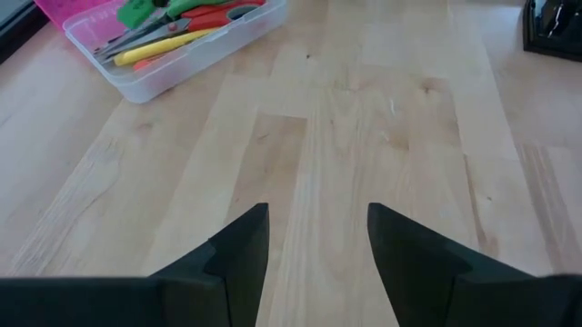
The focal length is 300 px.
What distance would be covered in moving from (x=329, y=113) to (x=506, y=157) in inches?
6.25

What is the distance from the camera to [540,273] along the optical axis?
0.654ft

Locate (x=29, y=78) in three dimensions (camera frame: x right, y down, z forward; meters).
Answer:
(-0.282, -0.094, 0.312)

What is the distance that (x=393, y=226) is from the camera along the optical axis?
85mm

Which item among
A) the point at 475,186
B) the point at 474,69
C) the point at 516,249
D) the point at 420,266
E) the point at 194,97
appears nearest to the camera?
the point at 420,266

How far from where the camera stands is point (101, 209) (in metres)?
0.228

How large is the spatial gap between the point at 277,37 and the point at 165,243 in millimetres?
260

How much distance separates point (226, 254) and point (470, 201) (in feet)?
0.736

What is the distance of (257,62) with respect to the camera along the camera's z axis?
0.323m

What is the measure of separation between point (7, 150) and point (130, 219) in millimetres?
146

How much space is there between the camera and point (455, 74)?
311 millimetres

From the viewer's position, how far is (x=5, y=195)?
9.25 inches

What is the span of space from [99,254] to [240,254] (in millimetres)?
194

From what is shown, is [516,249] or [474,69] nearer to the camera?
[516,249]

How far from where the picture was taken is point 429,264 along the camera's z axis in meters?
0.067

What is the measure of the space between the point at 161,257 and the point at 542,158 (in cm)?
32.0

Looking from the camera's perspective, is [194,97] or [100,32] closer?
[194,97]

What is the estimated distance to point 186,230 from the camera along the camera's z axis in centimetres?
21.9

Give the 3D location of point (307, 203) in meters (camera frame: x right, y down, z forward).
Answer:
(0.011, 0.029, 0.231)

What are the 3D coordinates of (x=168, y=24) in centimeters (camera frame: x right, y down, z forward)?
(-14.1, -16.1, 32.9)

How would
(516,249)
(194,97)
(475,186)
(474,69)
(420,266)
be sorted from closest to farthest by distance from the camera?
(420,266)
(516,249)
(475,186)
(194,97)
(474,69)

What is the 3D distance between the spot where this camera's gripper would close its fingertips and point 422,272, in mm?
45

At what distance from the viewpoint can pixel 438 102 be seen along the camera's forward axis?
29.0 cm

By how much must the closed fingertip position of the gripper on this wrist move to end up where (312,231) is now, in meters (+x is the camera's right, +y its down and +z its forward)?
(0.004, 0.029, 0.108)

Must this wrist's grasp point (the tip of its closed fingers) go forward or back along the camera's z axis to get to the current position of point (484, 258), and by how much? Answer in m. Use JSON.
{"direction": "back", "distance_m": 0.045}

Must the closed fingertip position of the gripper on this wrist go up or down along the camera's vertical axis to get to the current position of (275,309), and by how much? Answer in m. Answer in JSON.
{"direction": "down", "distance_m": 0.073}

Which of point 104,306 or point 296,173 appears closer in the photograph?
point 104,306
